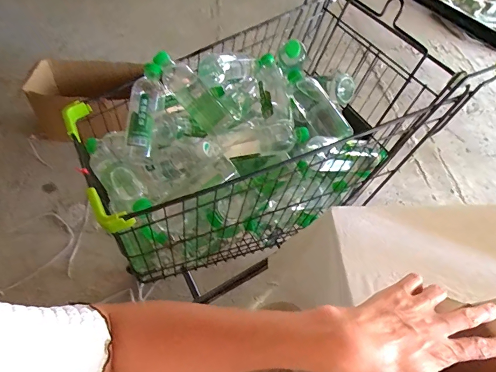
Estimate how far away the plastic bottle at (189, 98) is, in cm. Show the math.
Edge pixels: (157, 53), (224, 131)
Real size ≈ 21.9 cm
Size in pixels = √((224 − 157)² + (131 − 53)²) = 103 px
Focal length ≈ 360 px
Depth = focal length × real size ÷ size in pixels = 360 × 21.9 ÷ 103 = 76.5 cm
